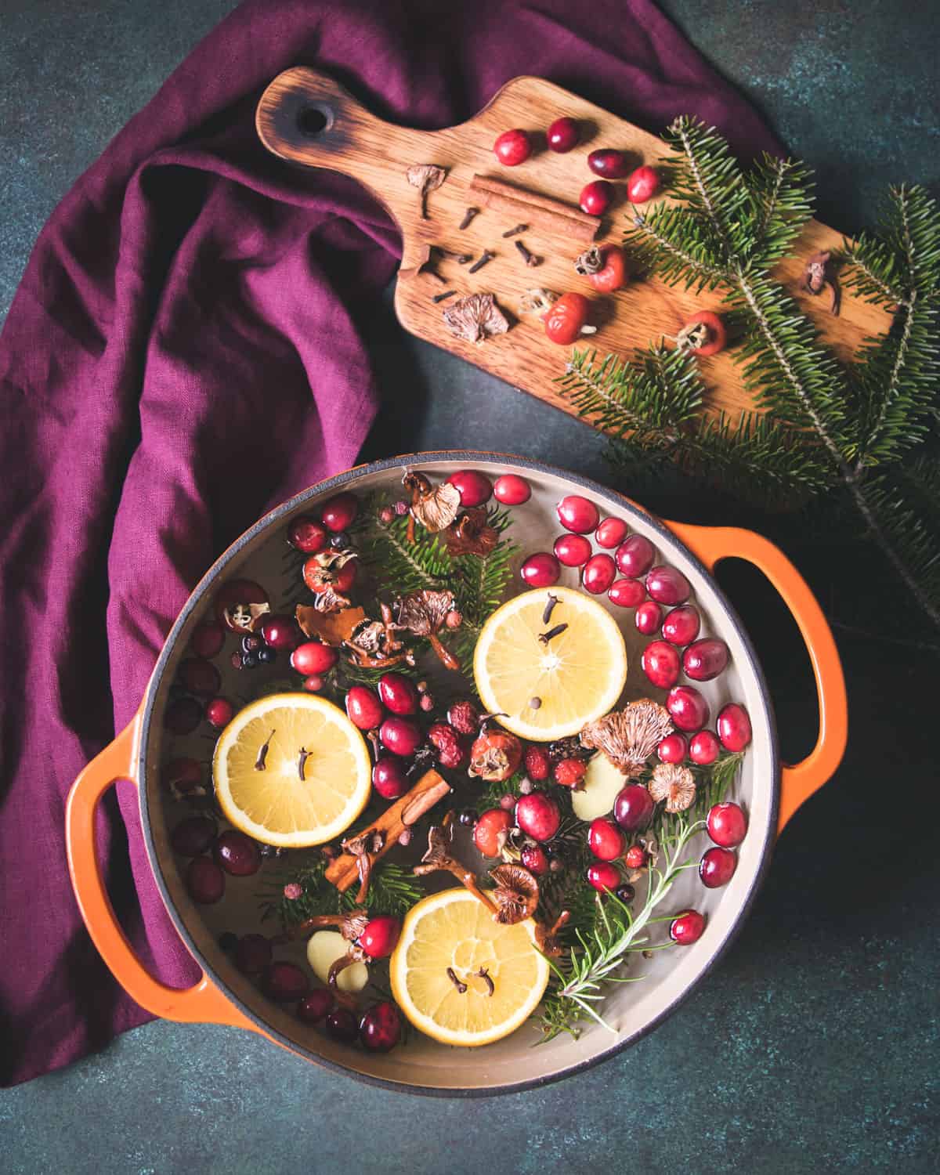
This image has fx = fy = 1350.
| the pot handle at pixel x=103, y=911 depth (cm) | 60.1 |
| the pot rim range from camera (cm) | 60.2 |
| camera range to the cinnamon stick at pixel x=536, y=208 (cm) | 66.0 |
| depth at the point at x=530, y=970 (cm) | 62.5 |
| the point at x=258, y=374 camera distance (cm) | 69.0 |
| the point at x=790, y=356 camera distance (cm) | 61.3 |
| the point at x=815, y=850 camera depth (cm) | 69.4 |
